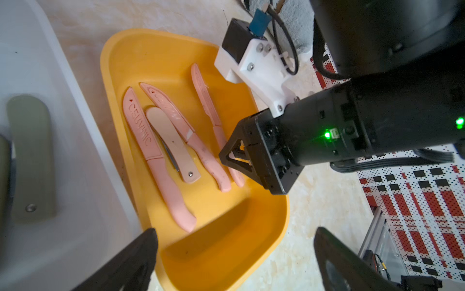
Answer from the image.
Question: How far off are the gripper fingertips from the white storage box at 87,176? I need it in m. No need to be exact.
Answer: Roughly 0.15 m.

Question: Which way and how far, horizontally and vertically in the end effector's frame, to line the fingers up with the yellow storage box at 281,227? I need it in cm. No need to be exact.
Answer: 6 cm right / 8 cm down.

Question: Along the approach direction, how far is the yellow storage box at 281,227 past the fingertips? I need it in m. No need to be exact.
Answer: Roughly 0.07 m.

